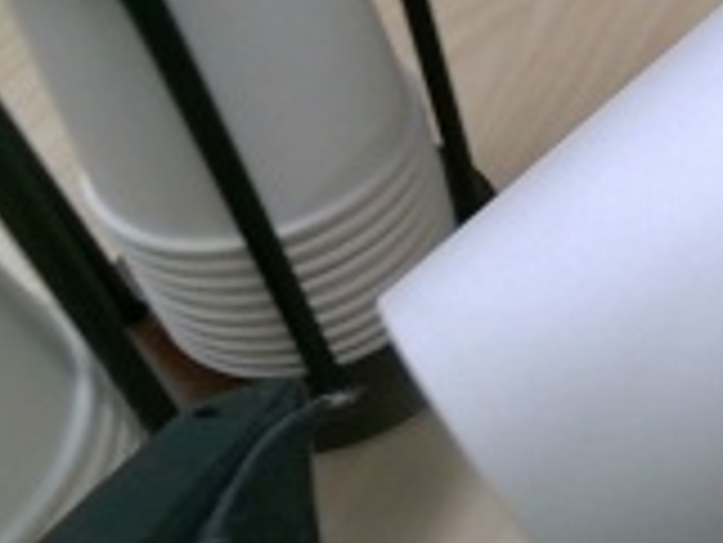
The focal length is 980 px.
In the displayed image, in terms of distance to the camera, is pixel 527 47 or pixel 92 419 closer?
pixel 92 419

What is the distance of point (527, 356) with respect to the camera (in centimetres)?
10.8

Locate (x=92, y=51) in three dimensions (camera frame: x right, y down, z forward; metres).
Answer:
(-0.045, -0.038, 0.188)

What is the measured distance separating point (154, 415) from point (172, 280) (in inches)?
1.81

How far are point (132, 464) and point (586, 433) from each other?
1.87 inches

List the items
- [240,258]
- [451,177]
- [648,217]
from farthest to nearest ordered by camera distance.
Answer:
[451,177] > [240,258] > [648,217]

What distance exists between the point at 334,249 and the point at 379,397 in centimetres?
3.8

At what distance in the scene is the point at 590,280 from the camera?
10.7 cm

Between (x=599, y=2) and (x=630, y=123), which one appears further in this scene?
(x=599, y=2)

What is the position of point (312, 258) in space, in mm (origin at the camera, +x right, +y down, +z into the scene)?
(-9, -2, 212)

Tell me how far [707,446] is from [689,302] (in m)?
0.016

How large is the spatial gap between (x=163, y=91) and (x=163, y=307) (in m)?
0.062

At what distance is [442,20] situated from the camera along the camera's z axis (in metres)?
0.359

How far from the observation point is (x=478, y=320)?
0.112 m

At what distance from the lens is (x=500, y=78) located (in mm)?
325

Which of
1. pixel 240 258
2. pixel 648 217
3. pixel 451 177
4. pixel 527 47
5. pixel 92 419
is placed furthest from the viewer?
pixel 527 47

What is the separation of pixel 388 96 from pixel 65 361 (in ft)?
0.279

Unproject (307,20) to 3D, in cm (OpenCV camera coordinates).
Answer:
(-0.9, -4.6, 19.2)

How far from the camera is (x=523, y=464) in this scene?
0.354ft

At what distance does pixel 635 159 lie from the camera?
0.366 ft

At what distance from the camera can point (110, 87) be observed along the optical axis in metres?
0.193

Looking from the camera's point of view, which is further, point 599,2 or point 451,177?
point 599,2

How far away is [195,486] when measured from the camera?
0.266 ft
